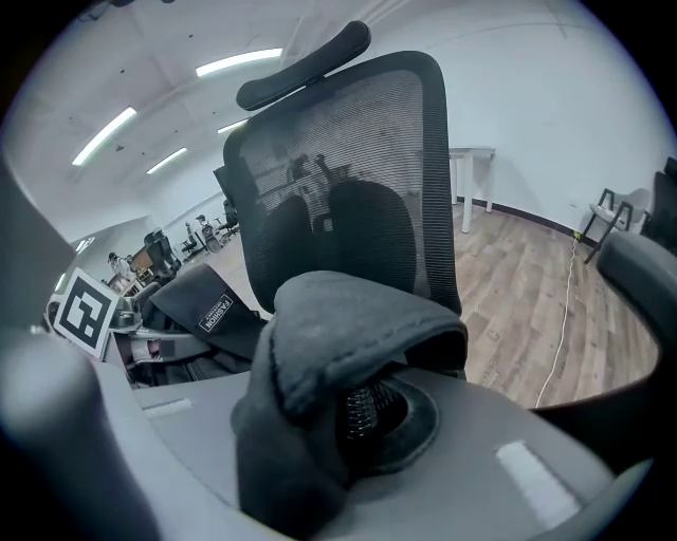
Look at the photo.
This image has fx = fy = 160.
The spot at (x=486, y=303) or the spot at (x=235, y=248): which one is farther away from the camera? Answer in a sentence.
Answer: Measured from the camera, the farther of the spot at (x=486, y=303) and the spot at (x=235, y=248) is the spot at (x=235, y=248).
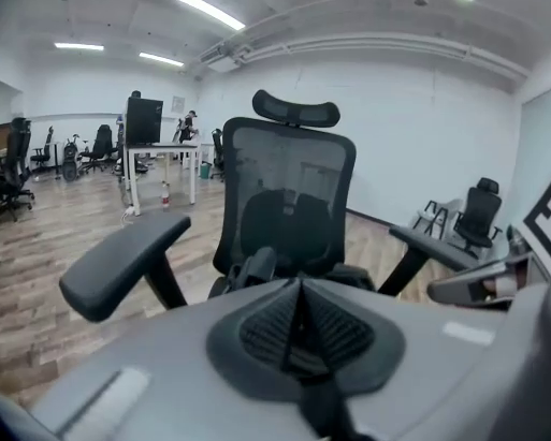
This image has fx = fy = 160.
The spot at (x=423, y=81) or the spot at (x=255, y=65): which one is farther away from the camera? Answer in a sentence.
Answer: Measured from the camera, the farther of the spot at (x=423, y=81) and the spot at (x=255, y=65) is the spot at (x=255, y=65).
